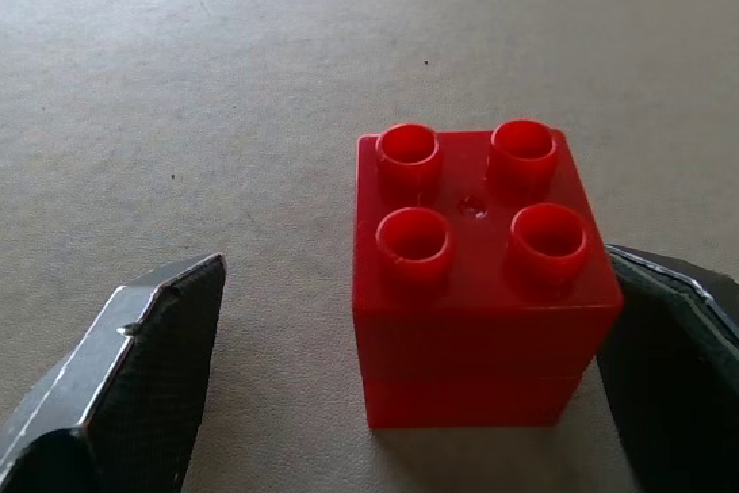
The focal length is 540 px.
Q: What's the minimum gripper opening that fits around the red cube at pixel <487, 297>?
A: roughly 3.2 centimetres
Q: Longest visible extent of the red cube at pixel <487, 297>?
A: roughly 4.6 centimetres
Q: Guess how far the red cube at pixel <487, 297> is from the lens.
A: roughly 6.5 centimetres
